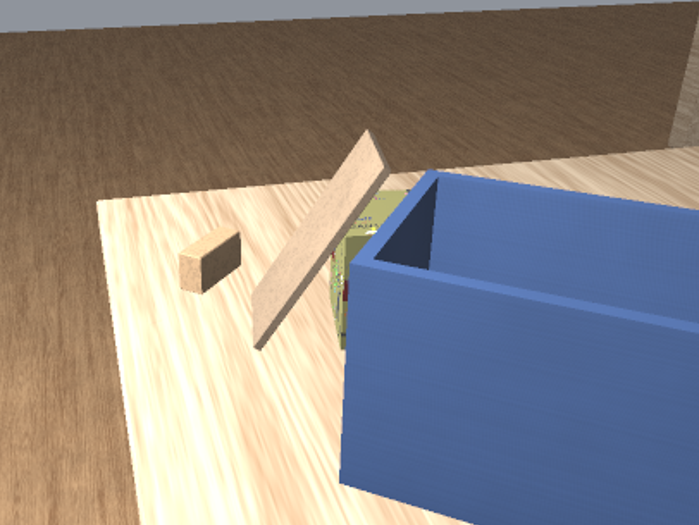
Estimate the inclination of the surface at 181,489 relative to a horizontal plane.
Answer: 0°
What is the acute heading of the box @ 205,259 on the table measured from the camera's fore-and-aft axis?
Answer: 24°
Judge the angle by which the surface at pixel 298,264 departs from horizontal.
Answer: 58°
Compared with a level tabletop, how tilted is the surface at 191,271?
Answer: 90°
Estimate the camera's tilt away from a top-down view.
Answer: 63°
